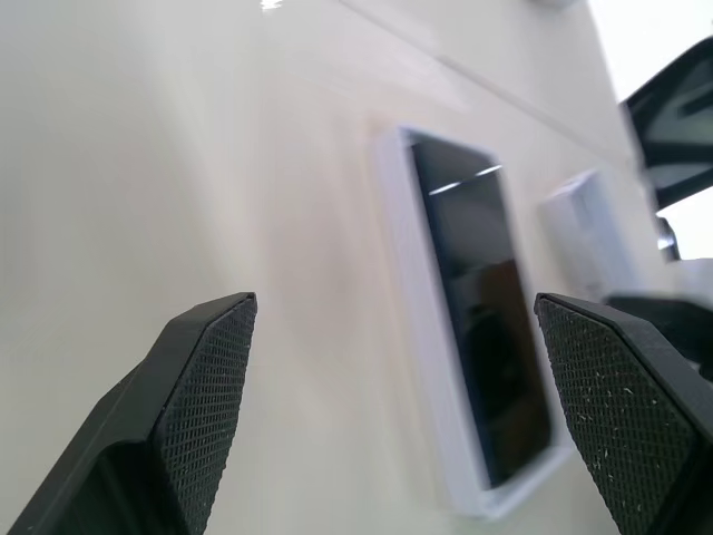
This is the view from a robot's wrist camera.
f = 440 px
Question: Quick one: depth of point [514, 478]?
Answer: Roughly 18.4 cm.

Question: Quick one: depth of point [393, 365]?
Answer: Roughly 17.0 cm.

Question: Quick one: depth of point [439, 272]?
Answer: Roughly 18.1 cm.

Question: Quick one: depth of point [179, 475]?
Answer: Roughly 6.2 cm.

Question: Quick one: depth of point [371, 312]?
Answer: Roughly 16.9 cm.

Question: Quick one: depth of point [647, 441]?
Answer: Roughly 6.3 cm.

